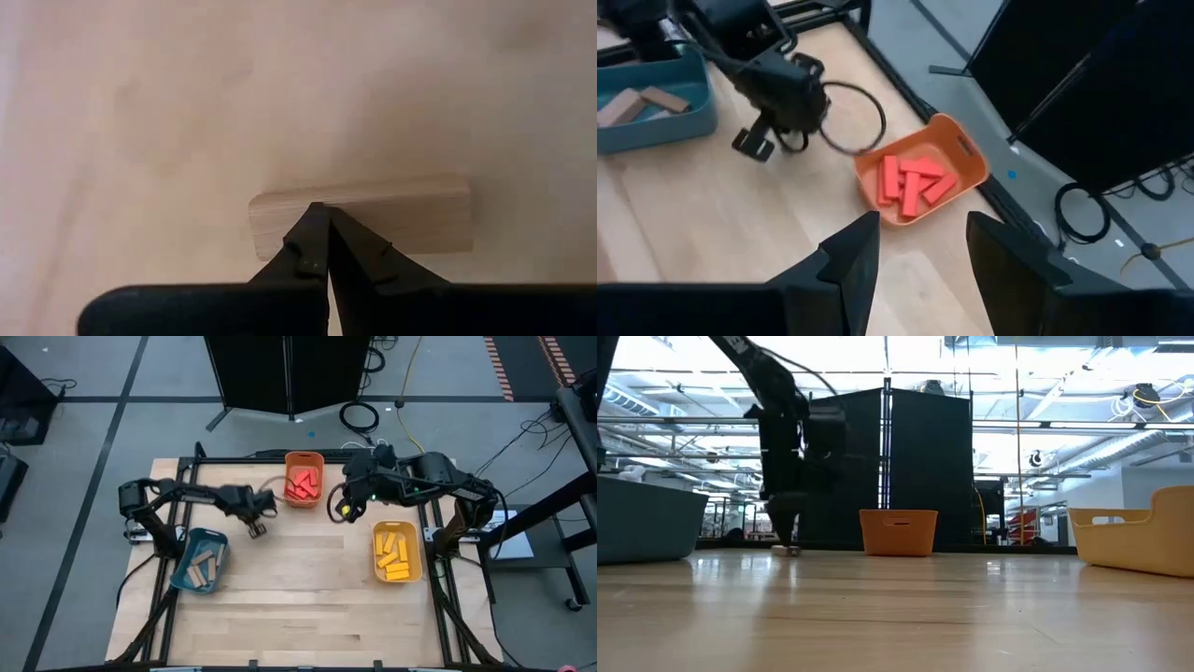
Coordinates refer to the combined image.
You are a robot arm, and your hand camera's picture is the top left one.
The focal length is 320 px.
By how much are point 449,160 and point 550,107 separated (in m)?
0.031

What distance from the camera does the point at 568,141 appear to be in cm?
8.9

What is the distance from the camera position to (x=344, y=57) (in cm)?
9.8

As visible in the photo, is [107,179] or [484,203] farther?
[107,179]

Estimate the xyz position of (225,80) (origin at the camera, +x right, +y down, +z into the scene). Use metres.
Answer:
(-0.025, -0.030, 0.108)

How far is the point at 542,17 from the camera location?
8.5cm

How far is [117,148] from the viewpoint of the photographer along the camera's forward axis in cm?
12.4

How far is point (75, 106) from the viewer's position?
0.124m

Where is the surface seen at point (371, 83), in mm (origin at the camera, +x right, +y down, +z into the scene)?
(23, -26, 98)

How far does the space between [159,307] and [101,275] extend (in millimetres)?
132

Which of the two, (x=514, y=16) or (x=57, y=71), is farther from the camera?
(x=57, y=71)

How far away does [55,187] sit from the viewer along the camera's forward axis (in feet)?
0.443

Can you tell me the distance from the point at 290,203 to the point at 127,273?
8.6cm

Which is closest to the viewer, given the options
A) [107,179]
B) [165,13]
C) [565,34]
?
[565,34]

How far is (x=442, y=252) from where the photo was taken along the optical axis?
0.317 feet

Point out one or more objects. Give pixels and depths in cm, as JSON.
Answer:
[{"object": "tan wood block", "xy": [364, 214], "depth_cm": 9.9}]

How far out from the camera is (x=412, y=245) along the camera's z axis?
0.322ft
